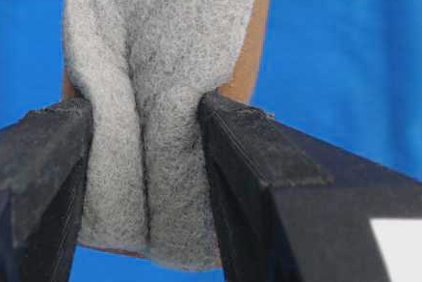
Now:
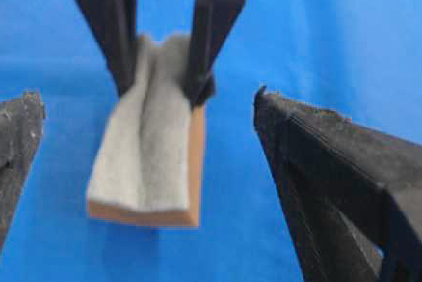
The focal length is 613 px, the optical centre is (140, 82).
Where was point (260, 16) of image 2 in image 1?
out of view
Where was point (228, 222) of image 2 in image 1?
hidden
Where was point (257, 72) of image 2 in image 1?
out of view
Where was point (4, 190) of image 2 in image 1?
on the gripper
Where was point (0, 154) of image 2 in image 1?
on the gripper
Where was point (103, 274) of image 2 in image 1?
hidden
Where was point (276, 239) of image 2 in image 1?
hidden
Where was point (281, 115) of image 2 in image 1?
on the gripper
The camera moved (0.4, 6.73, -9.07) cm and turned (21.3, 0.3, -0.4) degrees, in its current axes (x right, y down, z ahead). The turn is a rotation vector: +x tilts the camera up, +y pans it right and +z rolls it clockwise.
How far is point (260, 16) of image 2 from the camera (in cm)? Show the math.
In image 1: out of view, so can't triangulate
Depth ~ 43.8 cm
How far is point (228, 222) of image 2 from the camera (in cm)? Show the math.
In image 1: hidden, so can't triangulate
Depth ~ 35.7 cm
